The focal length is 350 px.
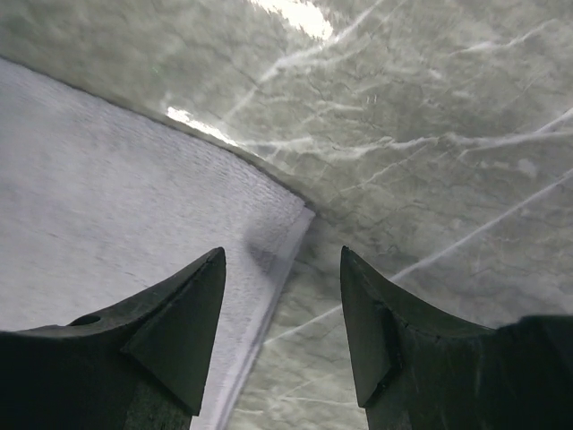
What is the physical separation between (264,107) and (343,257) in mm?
71

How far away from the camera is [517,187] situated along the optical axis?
0.140 metres

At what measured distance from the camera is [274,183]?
0.161 metres

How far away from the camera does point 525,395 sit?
0.113 feet

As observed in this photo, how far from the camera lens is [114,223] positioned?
0.182 m

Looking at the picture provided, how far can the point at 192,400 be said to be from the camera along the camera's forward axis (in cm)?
10.3

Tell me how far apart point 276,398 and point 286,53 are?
0.613ft

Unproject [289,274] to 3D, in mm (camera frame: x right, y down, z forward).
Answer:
(-2, 31, 176)

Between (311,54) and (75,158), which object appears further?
(75,158)

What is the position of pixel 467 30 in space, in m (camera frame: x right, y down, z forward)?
(0.063, -0.066, 0.126)

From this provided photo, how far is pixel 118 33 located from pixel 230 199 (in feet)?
0.285

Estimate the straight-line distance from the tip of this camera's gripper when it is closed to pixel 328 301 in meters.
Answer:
0.045

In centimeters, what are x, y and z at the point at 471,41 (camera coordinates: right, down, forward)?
(6.5, -6.2, 12.7)

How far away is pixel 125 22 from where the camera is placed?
15.0 cm

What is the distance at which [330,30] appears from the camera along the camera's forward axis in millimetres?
135

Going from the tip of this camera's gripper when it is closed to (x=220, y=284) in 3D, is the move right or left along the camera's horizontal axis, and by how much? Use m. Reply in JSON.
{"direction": "left", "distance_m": 0.023}

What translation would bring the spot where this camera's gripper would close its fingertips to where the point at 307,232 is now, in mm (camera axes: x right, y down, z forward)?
(12, -9, 17)

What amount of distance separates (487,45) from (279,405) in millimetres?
210

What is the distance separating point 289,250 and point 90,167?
0.353ft

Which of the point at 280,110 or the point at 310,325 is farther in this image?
the point at 310,325

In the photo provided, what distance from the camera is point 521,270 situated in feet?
0.499

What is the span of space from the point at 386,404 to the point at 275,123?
0.373 feet

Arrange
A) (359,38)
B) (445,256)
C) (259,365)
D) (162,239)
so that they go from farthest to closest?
(259,365) → (162,239) → (445,256) → (359,38)

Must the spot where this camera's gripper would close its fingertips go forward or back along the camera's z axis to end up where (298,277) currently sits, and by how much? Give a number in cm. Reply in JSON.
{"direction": "forward", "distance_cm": 2.7}

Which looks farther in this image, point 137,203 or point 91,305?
point 91,305

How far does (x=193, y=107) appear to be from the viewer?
0.157 m

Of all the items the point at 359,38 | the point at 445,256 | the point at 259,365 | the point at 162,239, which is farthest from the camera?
the point at 259,365
